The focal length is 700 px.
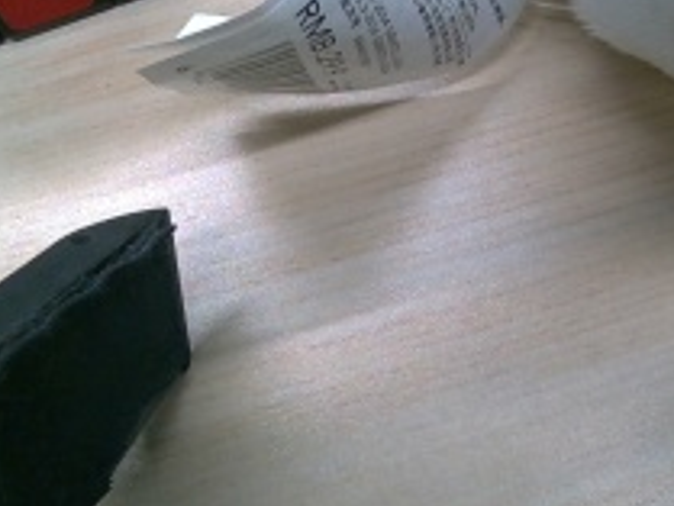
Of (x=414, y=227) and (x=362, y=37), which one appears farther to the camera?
(x=414, y=227)

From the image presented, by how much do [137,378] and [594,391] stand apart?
0.188 ft

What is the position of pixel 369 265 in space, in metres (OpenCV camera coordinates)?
(0.005, 0.002, 0.105)

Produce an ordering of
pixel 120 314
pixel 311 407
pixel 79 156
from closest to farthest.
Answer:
pixel 120 314 < pixel 311 407 < pixel 79 156

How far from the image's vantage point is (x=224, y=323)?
4.14 inches

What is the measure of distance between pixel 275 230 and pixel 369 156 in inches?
0.73

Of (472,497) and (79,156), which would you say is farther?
(79,156)

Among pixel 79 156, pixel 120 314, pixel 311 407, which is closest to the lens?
pixel 120 314

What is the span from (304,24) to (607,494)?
6.9cm

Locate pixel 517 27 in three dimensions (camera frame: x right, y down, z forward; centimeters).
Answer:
(3.1, -3.9, 11.6)

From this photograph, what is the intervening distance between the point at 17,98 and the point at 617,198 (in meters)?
0.100

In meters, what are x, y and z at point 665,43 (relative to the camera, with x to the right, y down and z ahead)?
(0.035, -0.023, 0.070)

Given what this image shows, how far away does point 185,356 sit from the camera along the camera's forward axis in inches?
3.95

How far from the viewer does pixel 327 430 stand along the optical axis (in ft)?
0.318

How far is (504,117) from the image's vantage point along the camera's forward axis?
110 millimetres

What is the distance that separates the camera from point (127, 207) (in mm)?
115

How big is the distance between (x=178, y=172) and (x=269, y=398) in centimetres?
3.9

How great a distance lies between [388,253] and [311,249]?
12mm

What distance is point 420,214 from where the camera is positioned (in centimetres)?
10.6

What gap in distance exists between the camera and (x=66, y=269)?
0.248 ft

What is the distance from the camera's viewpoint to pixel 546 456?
91 mm

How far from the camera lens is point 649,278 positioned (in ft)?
0.317
